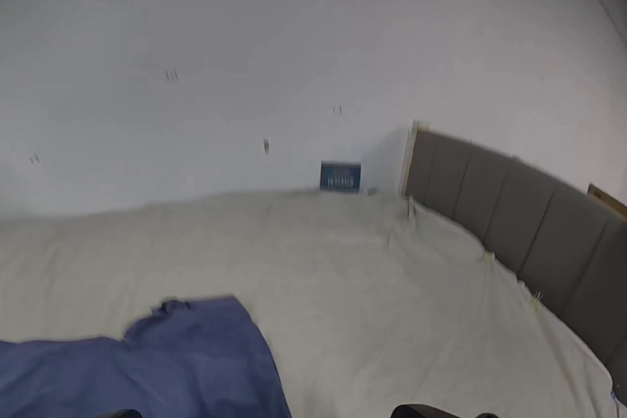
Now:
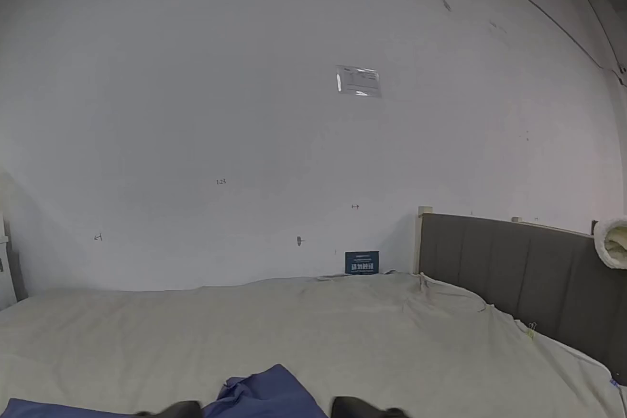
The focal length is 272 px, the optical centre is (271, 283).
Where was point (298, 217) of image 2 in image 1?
[266, 119]
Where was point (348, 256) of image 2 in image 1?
[325, 167]
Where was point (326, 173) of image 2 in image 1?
[304, 69]
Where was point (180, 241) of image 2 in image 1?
[123, 151]
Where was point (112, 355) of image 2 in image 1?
[36, 312]
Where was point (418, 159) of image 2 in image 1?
[419, 68]
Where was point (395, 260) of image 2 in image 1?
[379, 176]
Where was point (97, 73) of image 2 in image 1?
out of view
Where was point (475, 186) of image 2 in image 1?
[479, 112]
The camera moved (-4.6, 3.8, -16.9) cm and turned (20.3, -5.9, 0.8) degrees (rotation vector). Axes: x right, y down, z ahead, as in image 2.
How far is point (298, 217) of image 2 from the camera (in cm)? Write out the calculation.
Same point in image 1: (266, 119)
Lens distortion: too large to triangulate
Depth ≈ 120.8 cm
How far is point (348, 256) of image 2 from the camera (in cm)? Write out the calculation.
Same point in image 1: (325, 167)
Lens distortion: too large to triangulate
Depth ≈ 126.7 cm
